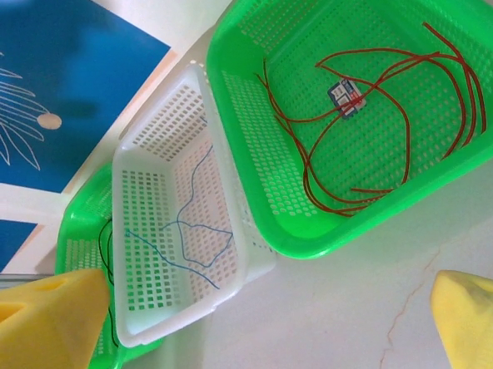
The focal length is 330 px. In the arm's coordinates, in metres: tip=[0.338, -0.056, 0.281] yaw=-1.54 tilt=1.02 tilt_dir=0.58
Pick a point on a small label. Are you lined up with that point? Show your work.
Small label: at (345, 91)
Spot straight below the gripper: (467, 288)
Gap right in the image ≈ -0.093 m
Gap up in the image ≈ 0.236 m
Image right, in the arm's axes = (cos(yaw), sin(yaw)) = (cos(-1.54), sin(-1.54)) = (0.031, -1.000)
Image up, in the arm's axes = (-sin(yaw), cos(yaw)) = (1.000, 0.031)
Move = gap right * image right + gap up * image up = -0.093 * (0.031, -1.000) + 0.236 * (1.000, 0.031) = (0.233, 0.100) m
New position = tip + move = (0.338, -0.056) + (0.233, 0.100) = (0.571, 0.044) m
Length of the move = sqrt(0.233^2 + 0.100^2) = 0.254 m
Lined up (within 0.02 m)? 0.254 >= 0.02, so no
